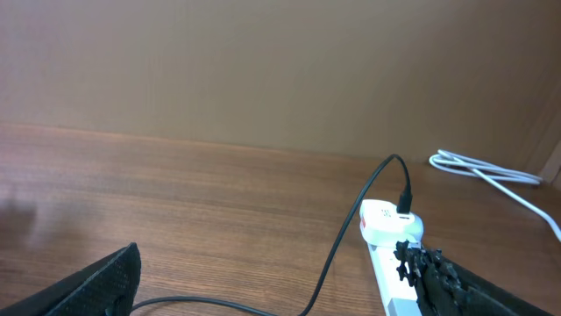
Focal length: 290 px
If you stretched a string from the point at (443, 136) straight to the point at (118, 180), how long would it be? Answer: A straight line from the point at (443, 136) to the point at (118, 180) would be 63.8 cm long.
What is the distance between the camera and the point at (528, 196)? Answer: Looking through the camera, the point at (528, 196) is about 53.3 cm away.
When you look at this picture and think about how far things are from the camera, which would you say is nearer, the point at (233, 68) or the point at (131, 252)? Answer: When the point at (233, 68) and the point at (131, 252) are compared by distance to the camera, the closer is the point at (131, 252).
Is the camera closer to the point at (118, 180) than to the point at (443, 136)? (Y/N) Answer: Y
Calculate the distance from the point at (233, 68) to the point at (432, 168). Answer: As the crow flies, the point at (233, 68) to the point at (432, 168) is 47.0 cm.
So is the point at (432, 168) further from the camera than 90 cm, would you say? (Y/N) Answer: N
